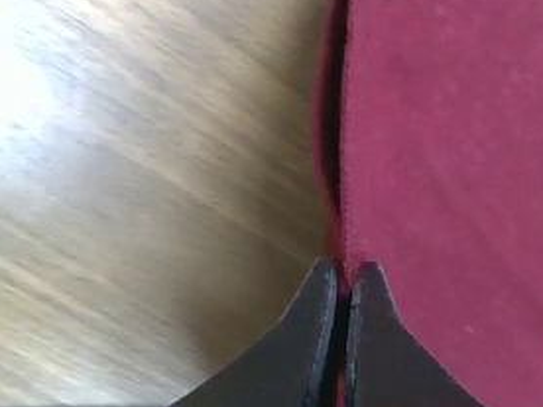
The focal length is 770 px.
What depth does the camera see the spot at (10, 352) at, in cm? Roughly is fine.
20cm.

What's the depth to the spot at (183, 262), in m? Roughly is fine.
0.22m.

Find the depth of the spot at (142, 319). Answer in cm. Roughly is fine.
21cm.

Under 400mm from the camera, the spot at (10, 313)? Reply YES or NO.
YES.

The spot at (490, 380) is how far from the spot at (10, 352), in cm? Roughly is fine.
15cm.

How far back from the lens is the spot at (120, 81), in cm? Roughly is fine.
21cm.

